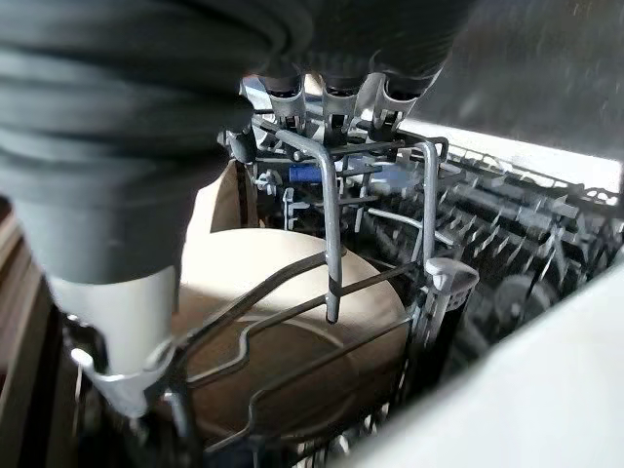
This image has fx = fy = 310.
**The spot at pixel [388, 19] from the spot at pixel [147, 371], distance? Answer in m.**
roughly 0.091 m

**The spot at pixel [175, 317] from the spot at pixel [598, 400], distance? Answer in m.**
roughly 0.149 m

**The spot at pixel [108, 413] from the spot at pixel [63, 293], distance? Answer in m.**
roughly 0.110 m

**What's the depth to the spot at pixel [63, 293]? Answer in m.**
roughly 0.059 m

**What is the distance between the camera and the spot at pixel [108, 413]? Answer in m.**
roughly 0.139 m

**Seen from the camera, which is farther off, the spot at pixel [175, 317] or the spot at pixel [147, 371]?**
the spot at pixel [175, 317]

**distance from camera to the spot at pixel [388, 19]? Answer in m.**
roughly 0.058 m

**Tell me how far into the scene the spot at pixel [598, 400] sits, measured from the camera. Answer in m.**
roughly 0.087 m

